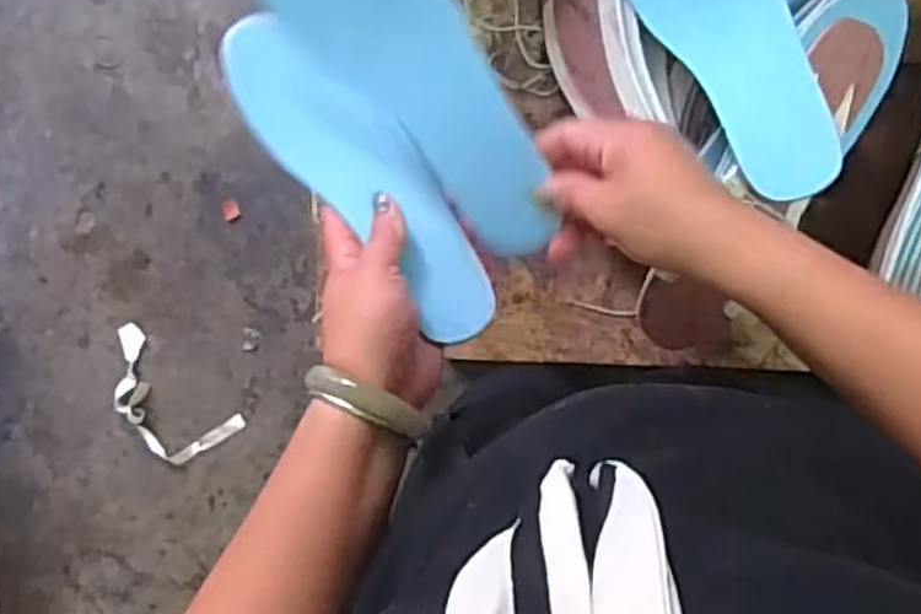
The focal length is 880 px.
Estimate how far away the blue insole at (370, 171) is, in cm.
52.3
